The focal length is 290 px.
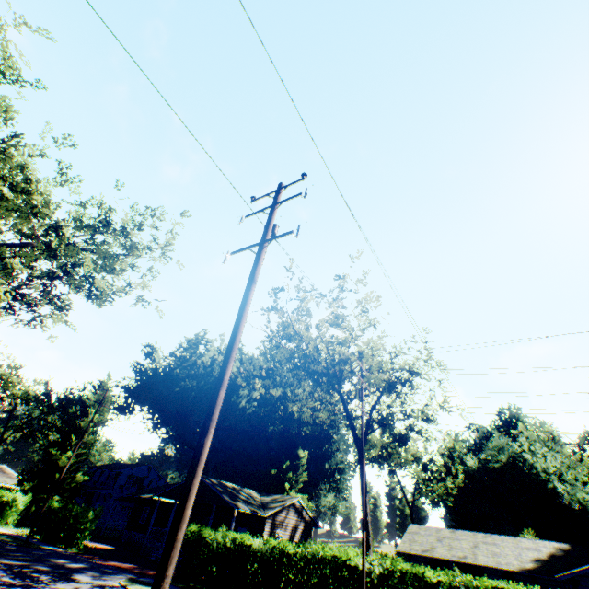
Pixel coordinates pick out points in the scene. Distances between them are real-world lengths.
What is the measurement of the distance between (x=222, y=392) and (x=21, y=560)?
23502mm

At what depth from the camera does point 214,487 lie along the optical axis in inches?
1081

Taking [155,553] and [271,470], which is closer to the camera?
[155,553]

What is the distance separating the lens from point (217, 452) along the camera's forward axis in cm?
5519

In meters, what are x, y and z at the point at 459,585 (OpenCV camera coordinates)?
(6.85, 12.09, 12.22)

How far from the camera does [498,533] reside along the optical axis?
62.0 m

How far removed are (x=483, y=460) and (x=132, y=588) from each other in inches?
2173

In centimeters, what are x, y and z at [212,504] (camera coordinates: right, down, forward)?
(-780, 1992, 2789)

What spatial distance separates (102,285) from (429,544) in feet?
104

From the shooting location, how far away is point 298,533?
32.8 m

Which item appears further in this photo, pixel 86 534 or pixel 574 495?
pixel 574 495

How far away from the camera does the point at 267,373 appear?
194ft

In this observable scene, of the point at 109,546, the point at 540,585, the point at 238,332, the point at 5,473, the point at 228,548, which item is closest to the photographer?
the point at 238,332

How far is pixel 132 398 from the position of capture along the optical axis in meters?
60.6

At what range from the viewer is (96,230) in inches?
730

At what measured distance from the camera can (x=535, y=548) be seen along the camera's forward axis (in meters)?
23.4

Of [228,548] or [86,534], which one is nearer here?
[228,548]

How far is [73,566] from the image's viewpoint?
59.2 ft

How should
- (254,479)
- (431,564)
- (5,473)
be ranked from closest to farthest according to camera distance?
(431,564) → (254,479) → (5,473)

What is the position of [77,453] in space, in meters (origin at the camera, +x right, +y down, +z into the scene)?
(-29.09, 21.31, 39.53)

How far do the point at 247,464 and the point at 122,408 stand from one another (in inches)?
1055

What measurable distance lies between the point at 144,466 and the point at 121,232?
2197 inches

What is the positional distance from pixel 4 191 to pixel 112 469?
2142 inches
